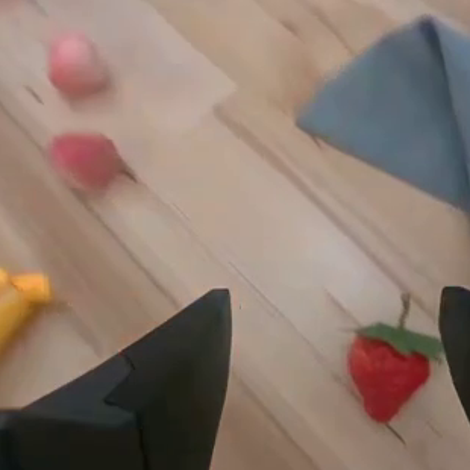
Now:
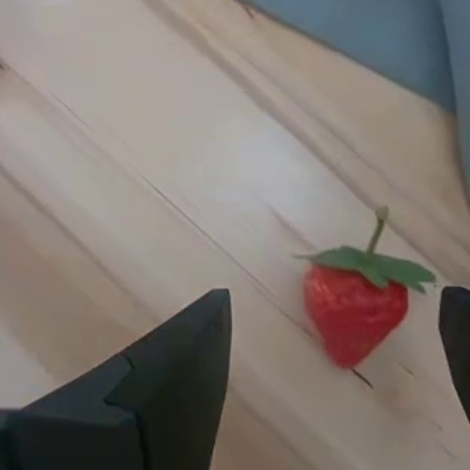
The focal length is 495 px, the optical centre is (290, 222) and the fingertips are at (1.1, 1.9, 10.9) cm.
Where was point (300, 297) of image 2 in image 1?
[347, 364]
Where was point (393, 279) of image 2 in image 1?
[417, 351]
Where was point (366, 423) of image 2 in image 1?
out of view
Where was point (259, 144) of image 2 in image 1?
[319, 241]
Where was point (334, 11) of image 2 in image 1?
[381, 140]
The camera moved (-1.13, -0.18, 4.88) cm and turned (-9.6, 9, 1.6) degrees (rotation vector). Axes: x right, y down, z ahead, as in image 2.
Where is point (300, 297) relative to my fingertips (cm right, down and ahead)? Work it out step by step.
Same point in image 1: (347, 364)
Lens distortion: small
With the camera's turn undone = (347, 364) rotated by (9.6, -9, -1.6) degrees = (271, 276)
Parallax in x = 271 − 300 = -29 px
Pixels from centre = 271 − 290 = -19 px
Depth = (focal length × move right − pixels from centre × move ahead) / parallax = (495 × (-1.13) − (-19) × 4.88) / (-29) = (-559.35 − (-92.72)) / (-29) = -466.63 / (-29) = 16.1 cm
Right of the camera = (x − centre x) × depth / focal length = (300 − 290) × 16.1 / 495 = 0.3 cm
Down from the camera = (y − centre y) × depth / focal length = (297 − 222) × 16.1 / 495 = 2.4 cm
Offset = (right, down, depth) − fingertips = (0.3, 2.4, 16.1) − (1.1, 1.9, 10.9) = (-0.8, 0.5, 5.2) cm
If I closed now, would that point be between the fingertips? no
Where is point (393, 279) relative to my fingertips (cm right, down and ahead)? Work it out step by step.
Same point in image 1: (417, 351)
Lens distortion: small
With the camera's turn undone = (417, 351) rotated by (9.6, -9, -1.6) degrees = (336, 261)
Parallax in x = 336 − 393 = -57 px
Pixels from centre = 336 − 290 = 46 px
Depth = (focal length × move right − pixels from centre × move ahead) / parallax = (495 × (-1.13) − 46 × 4.88) / (-57) = (-559.35 − 224.48) / (-57) = -783.83 / (-57) = 13.8 cm
Right of the camera = (x − centre x) × depth / focal length = (393 − 290) × 13.8 / 495 = 2.9 cm
Down from the camera = (y − centre y) × depth / focal length = (279 − 222) × 13.8 / 495 = 1.6 cm
Offset = (right, down, depth) − fingertips = (2.9, 1.6, 13.8) − (1.1, 1.9, 10.9) = (1.8, -0.3, 2.9) cm
If I closed now, would that point be between the fingertips? no
